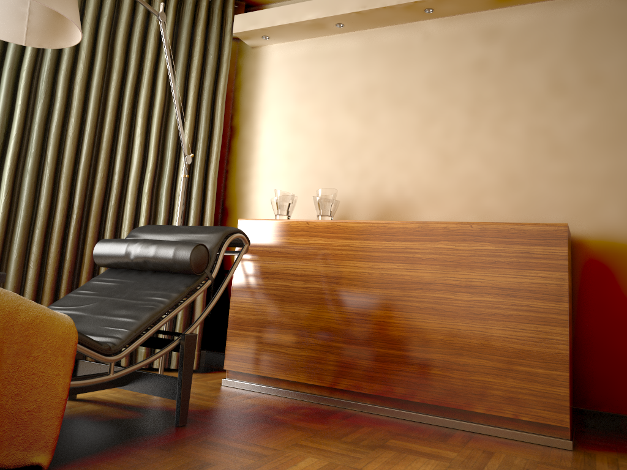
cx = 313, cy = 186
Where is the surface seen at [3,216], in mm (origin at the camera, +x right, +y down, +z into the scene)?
(-1718, 167, 3002)

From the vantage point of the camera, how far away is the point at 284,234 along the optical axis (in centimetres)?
288

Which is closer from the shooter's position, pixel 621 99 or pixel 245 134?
pixel 621 99

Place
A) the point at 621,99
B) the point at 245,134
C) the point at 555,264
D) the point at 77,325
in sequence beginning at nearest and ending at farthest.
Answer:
1. the point at 77,325
2. the point at 555,264
3. the point at 621,99
4. the point at 245,134

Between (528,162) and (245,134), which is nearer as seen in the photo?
(528,162)

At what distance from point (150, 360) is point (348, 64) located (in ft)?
7.16

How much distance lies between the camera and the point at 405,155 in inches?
123

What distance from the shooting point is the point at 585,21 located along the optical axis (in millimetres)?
2822

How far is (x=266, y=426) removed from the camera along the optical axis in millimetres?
2139

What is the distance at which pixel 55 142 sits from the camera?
3.17m

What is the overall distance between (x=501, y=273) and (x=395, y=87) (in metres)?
1.36

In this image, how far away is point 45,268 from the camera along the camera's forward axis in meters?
3.09

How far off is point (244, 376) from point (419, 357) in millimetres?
971

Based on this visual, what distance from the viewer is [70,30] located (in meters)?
2.11

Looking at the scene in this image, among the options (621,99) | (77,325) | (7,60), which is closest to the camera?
(77,325)

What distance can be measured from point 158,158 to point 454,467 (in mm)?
2448

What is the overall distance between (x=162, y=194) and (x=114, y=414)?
1.46 meters

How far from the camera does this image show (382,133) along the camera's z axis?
3.22 meters

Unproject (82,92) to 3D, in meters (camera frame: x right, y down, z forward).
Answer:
(-1.40, -0.57, 3.27)

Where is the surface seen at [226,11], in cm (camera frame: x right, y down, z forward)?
(-59, -119, 367)

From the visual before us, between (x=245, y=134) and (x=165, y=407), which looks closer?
(x=165, y=407)

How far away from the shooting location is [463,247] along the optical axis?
96.4 inches

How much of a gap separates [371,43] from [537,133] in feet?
3.79
